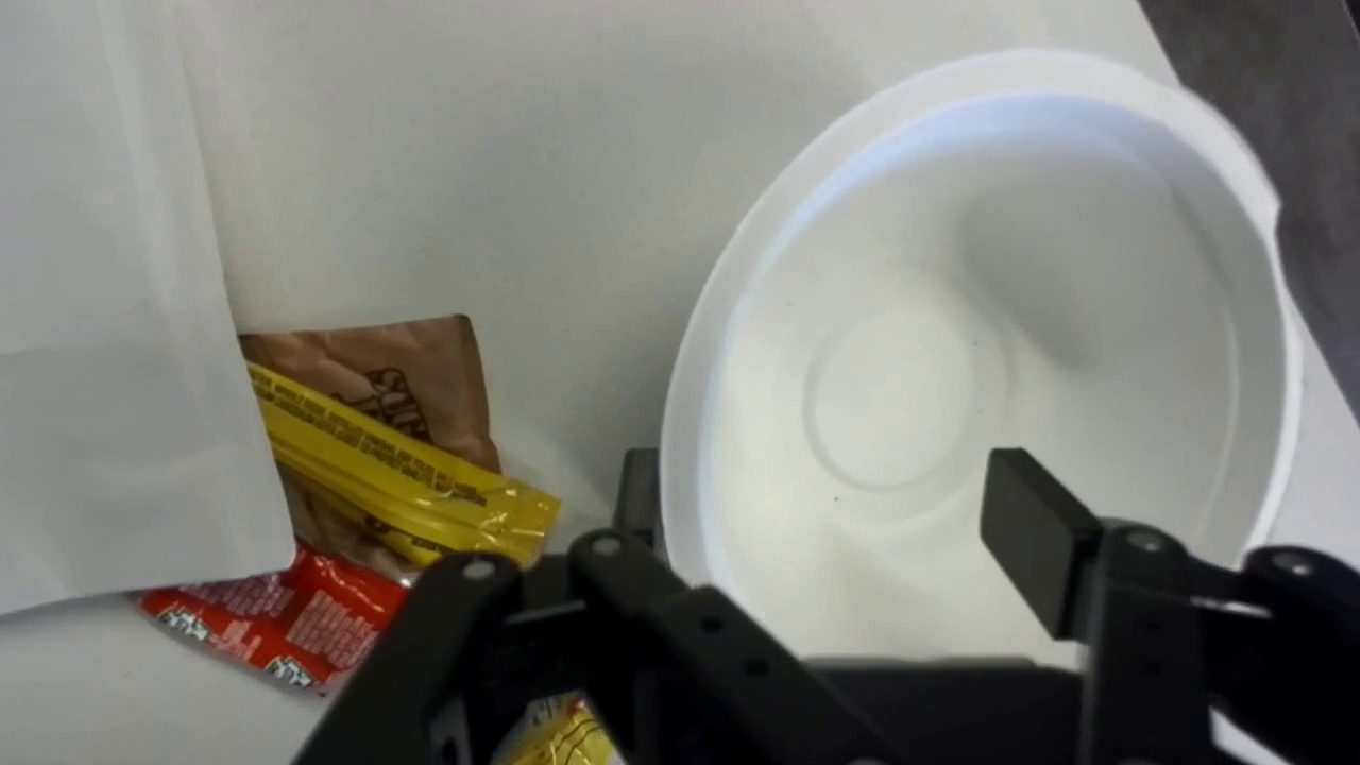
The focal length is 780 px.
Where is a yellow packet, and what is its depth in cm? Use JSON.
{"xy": [437, 506], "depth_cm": 16.4}
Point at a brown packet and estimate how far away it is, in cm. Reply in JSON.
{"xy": [398, 370], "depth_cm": 16.4}
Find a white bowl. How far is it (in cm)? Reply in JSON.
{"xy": [999, 285], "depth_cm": 21.1}
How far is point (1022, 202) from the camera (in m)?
0.189
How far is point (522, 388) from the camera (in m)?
0.183
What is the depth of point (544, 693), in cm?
11.7
